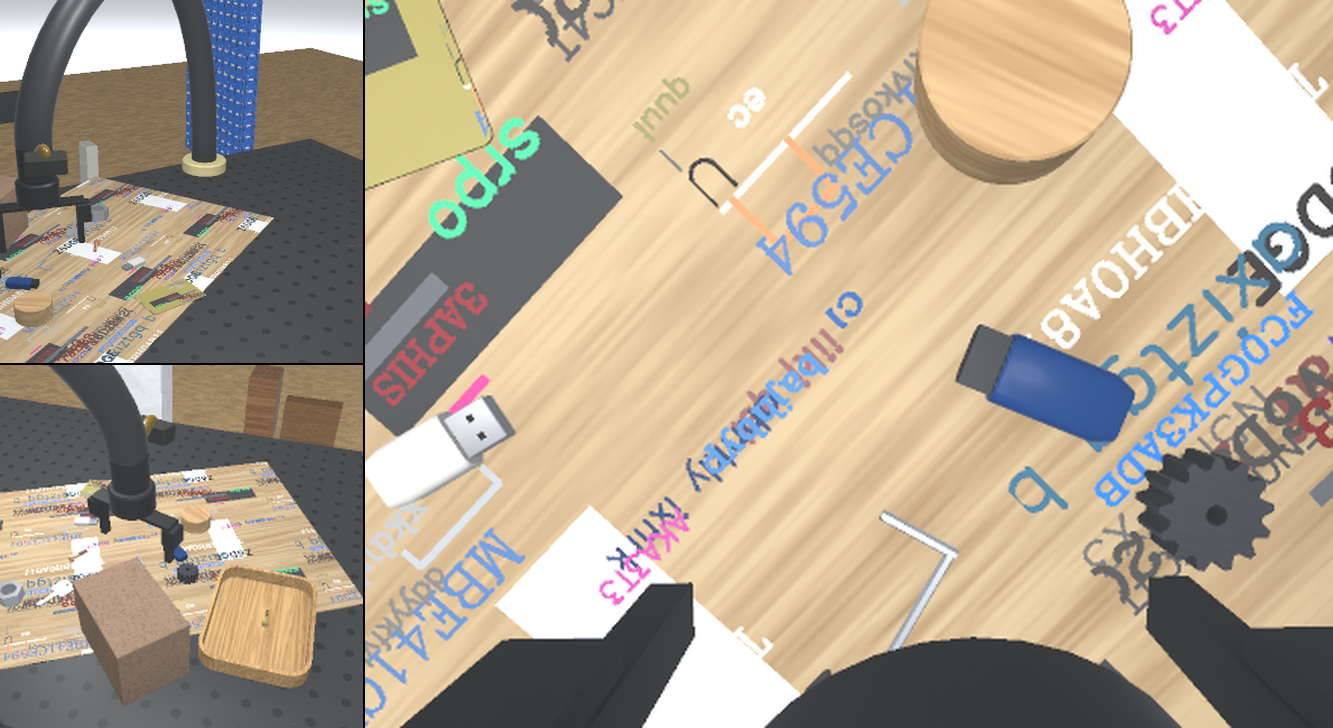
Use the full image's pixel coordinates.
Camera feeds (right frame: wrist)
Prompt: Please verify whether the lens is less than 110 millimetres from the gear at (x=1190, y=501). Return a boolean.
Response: false

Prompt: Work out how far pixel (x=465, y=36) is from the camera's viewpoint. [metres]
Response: approximately 0.174 metres

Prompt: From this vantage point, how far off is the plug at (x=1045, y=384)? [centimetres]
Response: approximately 15.6 centimetres

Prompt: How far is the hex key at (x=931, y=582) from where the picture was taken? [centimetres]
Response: approximately 16.8 centimetres

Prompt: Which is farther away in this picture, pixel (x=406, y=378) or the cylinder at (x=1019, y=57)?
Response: pixel (x=406, y=378)

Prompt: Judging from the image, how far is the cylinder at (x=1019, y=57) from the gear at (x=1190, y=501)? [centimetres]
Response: approximately 11.4 centimetres

